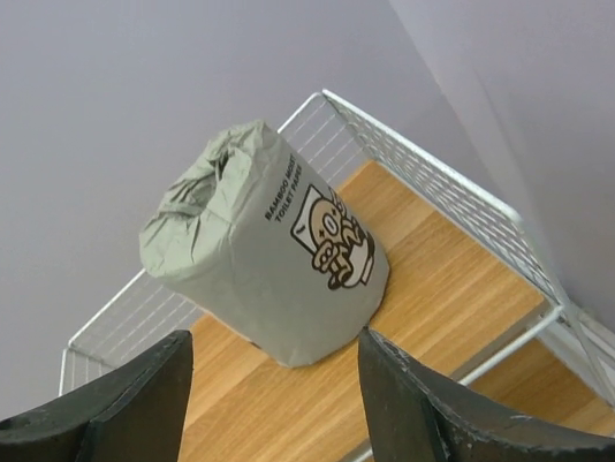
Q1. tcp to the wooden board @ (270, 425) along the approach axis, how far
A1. About 3.2 centimetres

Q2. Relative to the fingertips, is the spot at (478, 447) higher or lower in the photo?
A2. Lower

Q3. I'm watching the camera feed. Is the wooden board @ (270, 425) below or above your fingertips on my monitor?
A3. Below

